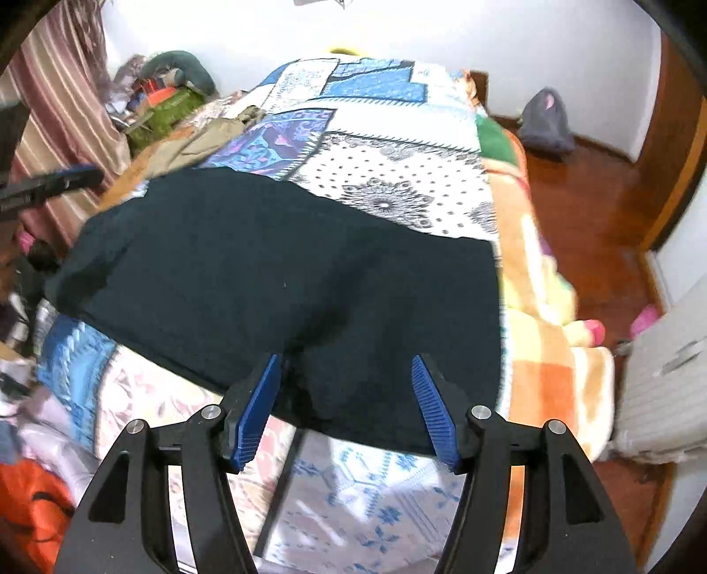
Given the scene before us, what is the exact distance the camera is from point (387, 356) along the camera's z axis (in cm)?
16.7

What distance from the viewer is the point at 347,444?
14.3cm

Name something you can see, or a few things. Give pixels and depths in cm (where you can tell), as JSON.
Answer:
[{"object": "quilt", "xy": [397, 177], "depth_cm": 30.9}, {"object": "striped curtain", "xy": [58, 88]}, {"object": "pants", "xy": [274, 265], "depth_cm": 19.0}, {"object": "orange blanket", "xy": [543, 309], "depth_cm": 19.1}, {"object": "grey bag", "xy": [545, 119], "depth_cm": 90.5}]

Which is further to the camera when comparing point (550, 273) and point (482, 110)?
point (482, 110)

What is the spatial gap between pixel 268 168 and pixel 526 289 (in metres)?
0.335

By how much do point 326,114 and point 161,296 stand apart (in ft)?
1.223

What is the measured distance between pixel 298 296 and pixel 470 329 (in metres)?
0.120

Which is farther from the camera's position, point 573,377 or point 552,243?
point 552,243

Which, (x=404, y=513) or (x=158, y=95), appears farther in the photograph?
(x=158, y=95)

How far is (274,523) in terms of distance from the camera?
4.57 inches

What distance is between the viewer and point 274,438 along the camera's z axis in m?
0.137

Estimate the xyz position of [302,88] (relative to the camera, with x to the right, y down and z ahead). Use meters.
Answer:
(-0.114, -0.539, 0.559)

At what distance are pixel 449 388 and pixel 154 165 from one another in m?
0.731

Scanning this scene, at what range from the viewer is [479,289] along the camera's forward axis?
0.197 m

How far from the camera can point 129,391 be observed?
12.6 cm

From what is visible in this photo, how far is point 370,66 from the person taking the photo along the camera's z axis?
1.816 ft

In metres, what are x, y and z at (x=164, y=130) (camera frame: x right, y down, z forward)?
(-1.113, -1.006, 1.168)

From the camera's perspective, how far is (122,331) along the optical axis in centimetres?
14.8
